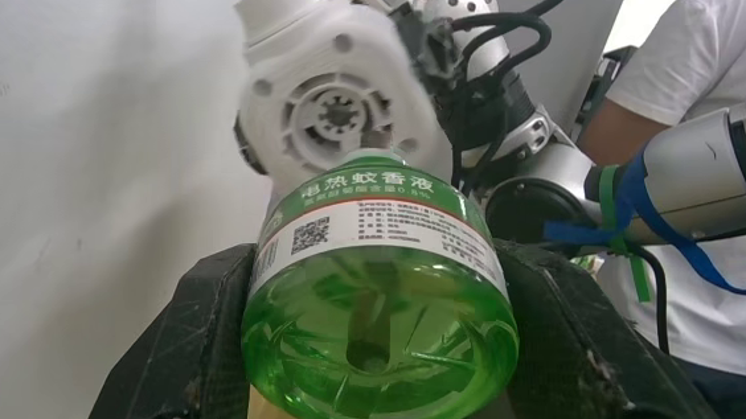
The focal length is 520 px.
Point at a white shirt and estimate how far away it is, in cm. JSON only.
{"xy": [689, 70], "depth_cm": 74.4}
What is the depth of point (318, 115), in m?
0.163
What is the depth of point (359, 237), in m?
0.072
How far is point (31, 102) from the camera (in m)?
0.186
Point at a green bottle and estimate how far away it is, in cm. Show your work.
Pixel: (381, 333)
Opposite edges: (243, 328), (498, 264)
Size in pixels = sqrt((498 - 243)^2 + (328 - 264)^2) = 263 px
True size: about 3.9 cm
Distance = focal length * true size / size in pixels = 520 * 3.9 / 263 = 7.7 cm
